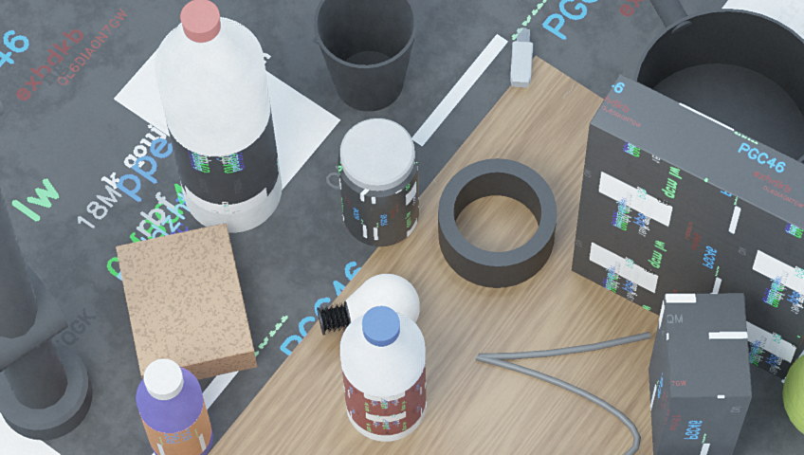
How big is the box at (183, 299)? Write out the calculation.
Real size ≈ 12.7 cm
Edges: (170, 235), (200, 378)
Size in pixels = √((200 − 170)² + (378 − 235)²) = 146 px
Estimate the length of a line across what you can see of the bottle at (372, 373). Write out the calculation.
Real size ≈ 6.7 cm
Edges: (343, 374), (425, 372)
Size in pixels = √((425 − 343)² + (374 − 372)²) = 82 px
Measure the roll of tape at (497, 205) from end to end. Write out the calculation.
Real size ≈ 11.2 cm
Edges: (497, 158), (497, 287)
Size in pixels = 287 − 158 = 129 px
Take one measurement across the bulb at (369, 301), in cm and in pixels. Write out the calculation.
Real size ≈ 8.7 cm
Edges: (316, 309), (417, 295)
Size in pixels = √((417 − 316)² + (309 − 295)²) = 102 px
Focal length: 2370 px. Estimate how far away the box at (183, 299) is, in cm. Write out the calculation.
Distance from the camera = focal length × real size ÷ size in pixels = 2370 × 12.7 ÷ 146 = 206.2 cm
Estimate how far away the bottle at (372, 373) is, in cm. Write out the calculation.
Distance from the camera = focal length × real size ÷ size in pixels = 2370 × 6.7 ÷ 82 = 193.6 cm
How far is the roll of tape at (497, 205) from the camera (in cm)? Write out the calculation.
Distance from the camera = focal length × real size ÷ size in pixels = 2370 × 11.2 ÷ 129 = 205.8 cm
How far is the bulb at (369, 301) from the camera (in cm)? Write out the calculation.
Distance from the camera = focal length × real size ÷ size in pixels = 2370 × 8.7 ÷ 102 = 202.1 cm
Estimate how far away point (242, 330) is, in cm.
201.4
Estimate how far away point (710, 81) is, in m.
2.141
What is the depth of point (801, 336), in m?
1.955
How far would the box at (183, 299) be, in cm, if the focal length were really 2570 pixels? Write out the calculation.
Distance from the camera = focal length × real size ÷ size in pixels = 2570 × 12.7 ÷ 146 = 223.6 cm
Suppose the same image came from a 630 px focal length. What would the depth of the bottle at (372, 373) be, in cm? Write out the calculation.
Distance from the camera = focal length × real size ÷ size in pixels = 630 × 6.7 ÷ 82 = 51.5 cm
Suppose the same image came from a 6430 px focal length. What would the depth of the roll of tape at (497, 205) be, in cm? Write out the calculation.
Distance from the camera = focal length × real size ÷ size in pixels = 6430 × 11.2 ÷ 129 = 558.3 cm
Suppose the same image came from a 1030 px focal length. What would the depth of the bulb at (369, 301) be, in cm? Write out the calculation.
Distance from the camera = focal length × real size ÷ size in pixels = 1030 × 8.7 ÷ 102 = 87.9 cm
